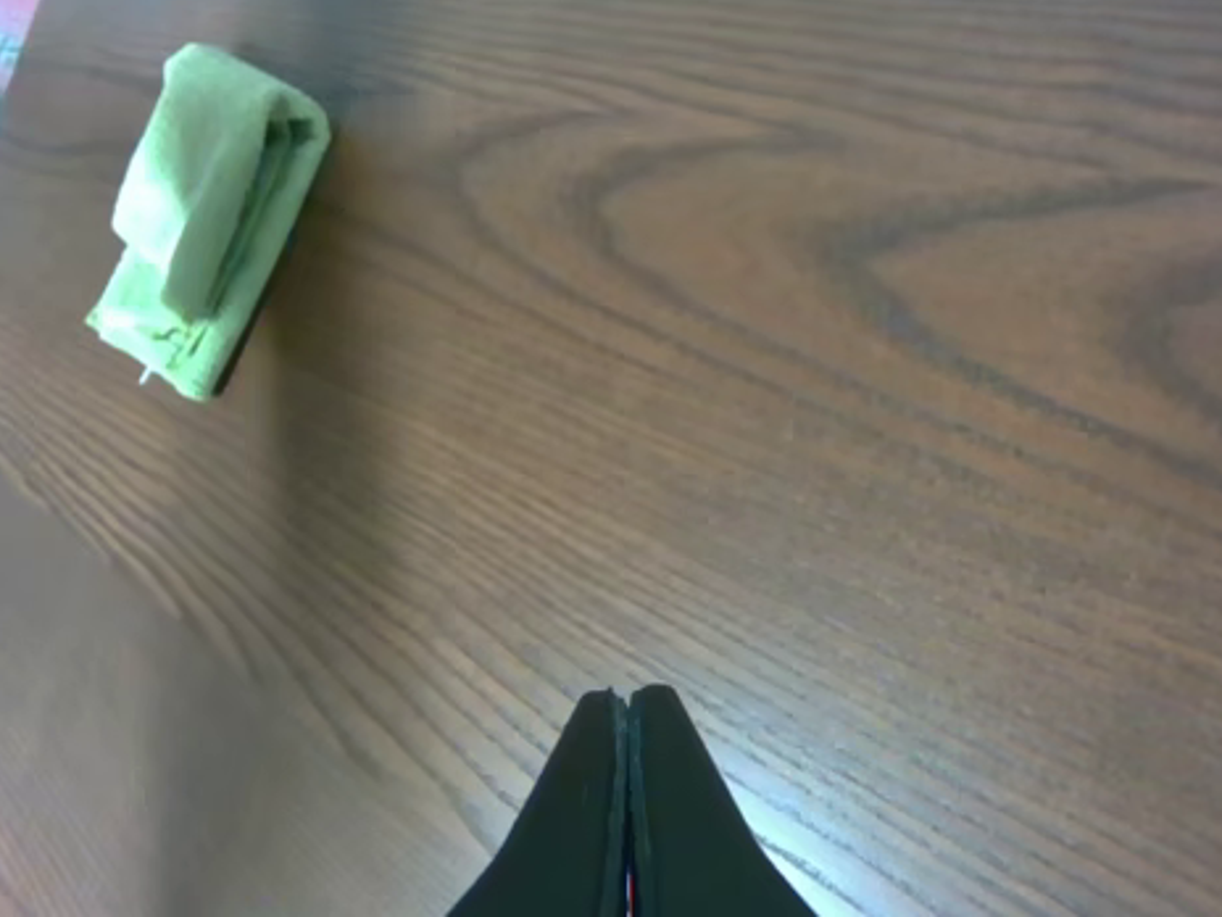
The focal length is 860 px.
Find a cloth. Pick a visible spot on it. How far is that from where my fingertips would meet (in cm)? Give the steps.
Where the fingertips would meet: at (614, 752), depth ~ 9.5 cm
Cloth: at (222, 167), depth ~ 42.3 cm
Forward = object depth - fingertip depth = 42.3 - 9.5 = 32.8 cm
Right of the fingertips ~ -19.6 cm
Down from the fingertips ~ -17.0 cm
Straight-line distance = sqrt(forward**2 + right**2 + down**2) = sqrt(32.8**2 + (-19.6)**2 + (-17.0)**2) = 41.8 cm
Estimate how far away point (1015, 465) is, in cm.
24.8
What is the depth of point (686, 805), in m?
0.066
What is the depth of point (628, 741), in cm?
7.9
